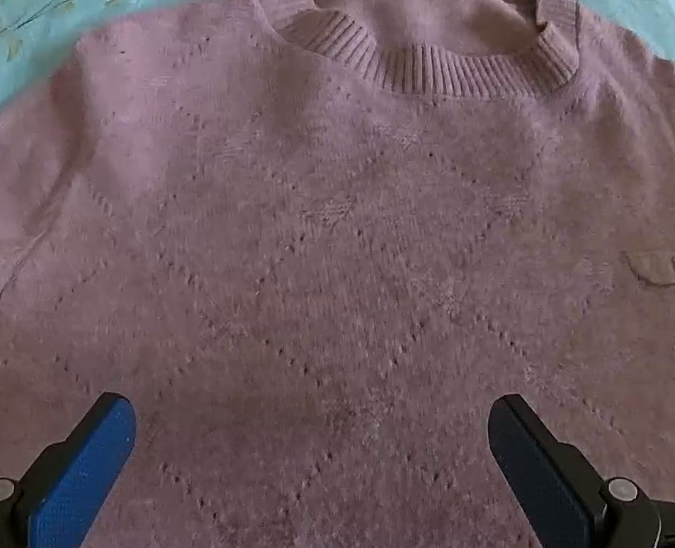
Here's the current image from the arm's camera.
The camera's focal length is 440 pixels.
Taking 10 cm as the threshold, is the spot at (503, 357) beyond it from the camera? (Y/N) Y
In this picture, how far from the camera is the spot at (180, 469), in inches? The depth is 4.3 in.
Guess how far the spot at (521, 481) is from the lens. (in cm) Around 8.5 cm.
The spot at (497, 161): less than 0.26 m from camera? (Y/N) Y
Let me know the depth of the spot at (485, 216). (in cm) 15.0 cm, roughly.
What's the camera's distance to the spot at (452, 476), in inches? About 4.6 in.
